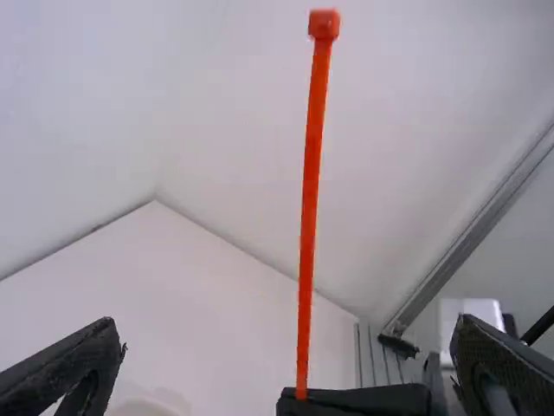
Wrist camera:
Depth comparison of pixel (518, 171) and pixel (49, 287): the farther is pixel (518, 171).
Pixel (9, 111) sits 42.5 cm from the camera.
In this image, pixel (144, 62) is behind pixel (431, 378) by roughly 44.9 cm.
